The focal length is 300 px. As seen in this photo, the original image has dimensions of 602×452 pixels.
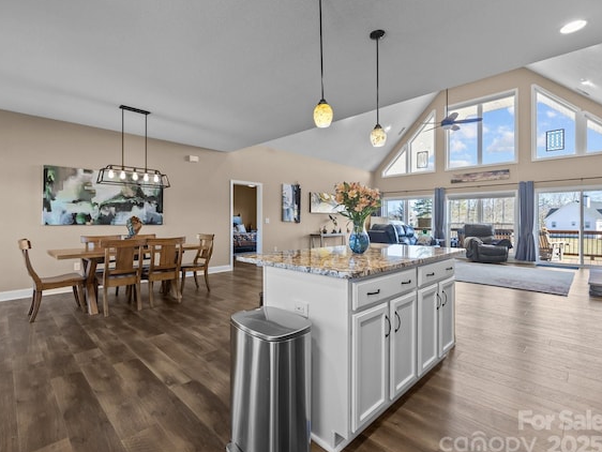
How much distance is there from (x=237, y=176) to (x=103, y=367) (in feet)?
16.7

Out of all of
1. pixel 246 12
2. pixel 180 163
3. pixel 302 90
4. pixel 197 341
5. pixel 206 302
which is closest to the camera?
pixel 246 12

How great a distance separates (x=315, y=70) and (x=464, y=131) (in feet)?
26.9

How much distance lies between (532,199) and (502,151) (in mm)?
1590

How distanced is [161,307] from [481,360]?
3565mm

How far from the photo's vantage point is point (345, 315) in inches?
60.8

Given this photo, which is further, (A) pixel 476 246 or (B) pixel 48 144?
(A) pixel 476 246

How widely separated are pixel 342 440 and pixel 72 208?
5.01m

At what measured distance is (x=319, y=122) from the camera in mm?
2277

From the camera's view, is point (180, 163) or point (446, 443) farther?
point (180, 163)

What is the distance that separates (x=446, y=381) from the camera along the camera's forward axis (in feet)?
7.49

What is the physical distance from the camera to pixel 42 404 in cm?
187

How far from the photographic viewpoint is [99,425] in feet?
5.60

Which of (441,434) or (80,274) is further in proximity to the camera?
(80,274)

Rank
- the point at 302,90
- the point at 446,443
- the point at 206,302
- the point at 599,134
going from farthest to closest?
the point at 599,134 > the point at 206,302 > the point at 302,90 > the point at 446,443

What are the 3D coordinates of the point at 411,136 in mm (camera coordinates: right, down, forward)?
(3807, -3119, 10512)

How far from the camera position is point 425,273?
2.21m

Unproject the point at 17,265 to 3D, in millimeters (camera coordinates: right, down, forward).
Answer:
(-4106, 562, 4146)

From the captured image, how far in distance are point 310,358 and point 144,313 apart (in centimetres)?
297

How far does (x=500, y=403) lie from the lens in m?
2.03

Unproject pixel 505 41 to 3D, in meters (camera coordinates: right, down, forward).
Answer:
(1.70, -1.55, 2.55)

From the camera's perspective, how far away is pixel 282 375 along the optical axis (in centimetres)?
138

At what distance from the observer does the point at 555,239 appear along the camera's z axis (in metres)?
8.19
